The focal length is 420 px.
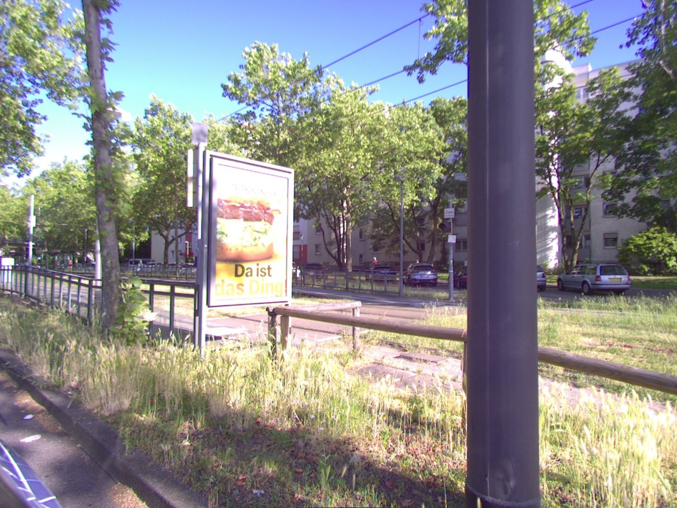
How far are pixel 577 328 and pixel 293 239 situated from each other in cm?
629

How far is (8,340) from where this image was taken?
7.05 m

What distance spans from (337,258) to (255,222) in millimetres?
45251

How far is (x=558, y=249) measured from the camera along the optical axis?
121 ft

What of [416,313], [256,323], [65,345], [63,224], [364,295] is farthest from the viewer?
[63,224]

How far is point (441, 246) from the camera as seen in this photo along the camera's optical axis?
155ft

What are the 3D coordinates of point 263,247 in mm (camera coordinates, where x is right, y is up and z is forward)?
(-1048, 94, 5943)

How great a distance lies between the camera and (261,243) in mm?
5958

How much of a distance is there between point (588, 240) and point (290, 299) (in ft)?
131

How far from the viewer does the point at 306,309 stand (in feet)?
17.0

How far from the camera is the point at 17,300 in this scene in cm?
1228

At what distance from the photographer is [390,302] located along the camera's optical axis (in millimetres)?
14800

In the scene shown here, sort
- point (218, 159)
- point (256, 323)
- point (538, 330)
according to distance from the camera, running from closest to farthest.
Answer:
point (218, 159) < point (538, 330) < point (256, 323)

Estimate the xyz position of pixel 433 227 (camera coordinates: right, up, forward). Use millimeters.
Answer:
(9738, 2637, 43287)

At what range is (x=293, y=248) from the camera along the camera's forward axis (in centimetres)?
637

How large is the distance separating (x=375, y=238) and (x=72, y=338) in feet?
129

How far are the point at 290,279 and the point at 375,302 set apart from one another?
30.0ft

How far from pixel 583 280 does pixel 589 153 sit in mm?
18335

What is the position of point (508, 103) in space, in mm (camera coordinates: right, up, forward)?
(777, 667, 1909)

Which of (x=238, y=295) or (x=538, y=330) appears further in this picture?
(x=538, y=330)

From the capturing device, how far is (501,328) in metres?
8.39

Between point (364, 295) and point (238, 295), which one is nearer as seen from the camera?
point (238, 295)

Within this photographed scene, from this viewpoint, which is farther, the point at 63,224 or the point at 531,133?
the point at 63,224
